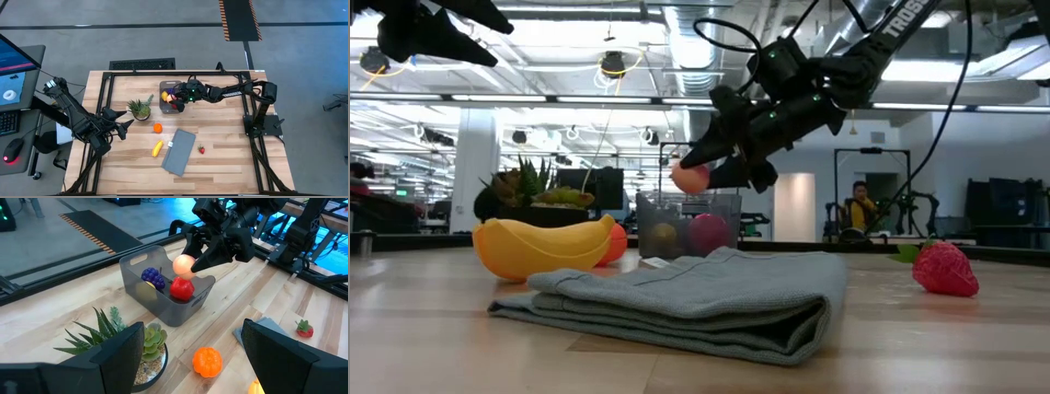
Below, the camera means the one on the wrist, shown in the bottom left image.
Is the tupperware located at (162, 284) located on the left relative to the gripper in this image? Yes
Quick one: depth of the tupperware located at (162, 284) (inches)? Reply in plain English. 17.5 inches, roughly.
How much more must the gripper move forward for its fingers to be level with the red fruit located at (182, 288) (inches)? Reply in plain English. The red fruit located at (182, 288): 11.8 inches.
